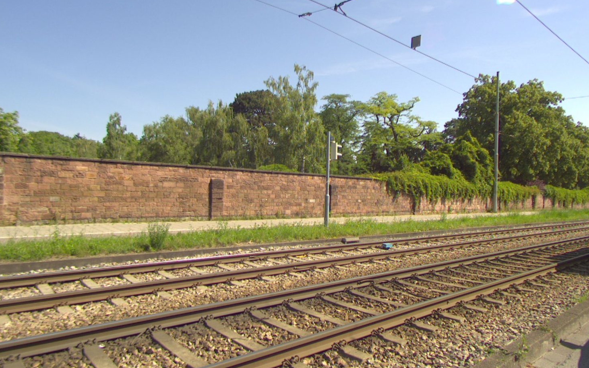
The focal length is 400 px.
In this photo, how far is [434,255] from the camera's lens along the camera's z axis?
412 inches

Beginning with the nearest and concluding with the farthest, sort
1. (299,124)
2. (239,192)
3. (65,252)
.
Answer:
(65,252) < (239,192) < (299,124)

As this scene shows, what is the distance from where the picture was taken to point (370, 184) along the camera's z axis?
74.5ft

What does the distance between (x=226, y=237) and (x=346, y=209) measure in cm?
1231

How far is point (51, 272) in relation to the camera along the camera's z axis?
6.19 meters

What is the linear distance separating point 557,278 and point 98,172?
12776 millimetres

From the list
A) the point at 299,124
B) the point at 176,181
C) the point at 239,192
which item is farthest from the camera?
the point at 299,124

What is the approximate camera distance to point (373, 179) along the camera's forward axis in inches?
898

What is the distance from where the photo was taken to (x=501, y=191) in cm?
3563

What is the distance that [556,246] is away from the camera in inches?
519

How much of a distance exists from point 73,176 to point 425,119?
40.5 meters

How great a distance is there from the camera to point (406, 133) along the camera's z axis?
161 ft

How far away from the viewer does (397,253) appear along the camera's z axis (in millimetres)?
10061

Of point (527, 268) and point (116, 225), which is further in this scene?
point (116, 225)

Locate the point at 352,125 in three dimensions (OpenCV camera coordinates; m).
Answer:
(11.06, -10.84, 77.41)

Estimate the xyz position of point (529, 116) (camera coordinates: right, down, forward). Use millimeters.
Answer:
(27037, -7401, 47350)

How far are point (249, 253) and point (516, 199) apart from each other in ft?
126

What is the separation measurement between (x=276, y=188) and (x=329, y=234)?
20.9ft

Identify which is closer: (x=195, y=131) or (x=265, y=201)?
(x=265, y=201)

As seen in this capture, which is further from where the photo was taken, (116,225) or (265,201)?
(265,201)

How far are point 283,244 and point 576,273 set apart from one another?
6450 millimetres

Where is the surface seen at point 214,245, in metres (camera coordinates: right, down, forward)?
(-1.89, 1.40, 9.33)

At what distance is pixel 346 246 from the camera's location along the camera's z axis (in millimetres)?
11036
